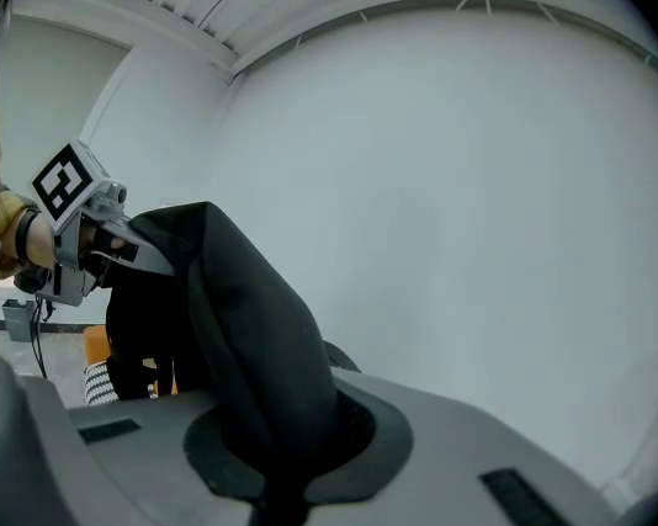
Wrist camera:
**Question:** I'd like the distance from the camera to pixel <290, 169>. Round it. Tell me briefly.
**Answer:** By my estimate, pixel <290, 169> is 30 inches from the camera.

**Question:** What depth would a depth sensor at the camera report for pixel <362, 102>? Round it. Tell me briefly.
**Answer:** The image puts pixel <362, 102> at a depth of 25 inches.

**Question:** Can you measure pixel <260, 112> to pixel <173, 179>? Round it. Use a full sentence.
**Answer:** The real-world distance between pixel <260, 112> and pixel <173, 179> is approximately 38 inches.

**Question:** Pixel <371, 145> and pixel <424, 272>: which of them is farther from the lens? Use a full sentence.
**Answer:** Between pixel <371, 145> and pixel <424, 272>, the greater distance from the camera belongs to pixel <371, 145>.

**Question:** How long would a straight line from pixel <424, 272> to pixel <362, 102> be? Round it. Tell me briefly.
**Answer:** distance from pixel <424, 272> to pixel <362, 102> is roughly 28 inches

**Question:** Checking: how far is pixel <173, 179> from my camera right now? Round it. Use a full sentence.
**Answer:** From where the picture was taken, pixel <173, 179> is about 48 inches away.

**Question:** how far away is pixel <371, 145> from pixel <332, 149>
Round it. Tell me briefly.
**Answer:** Straight-line distance, pixel <332, 149> to pixel <371, 145>: 6 inches.

